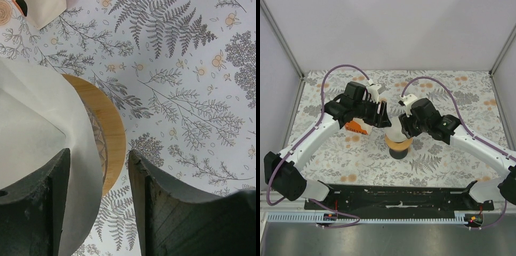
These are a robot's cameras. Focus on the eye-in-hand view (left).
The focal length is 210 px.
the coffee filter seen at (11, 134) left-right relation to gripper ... Left
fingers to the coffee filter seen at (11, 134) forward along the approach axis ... 0.008 m
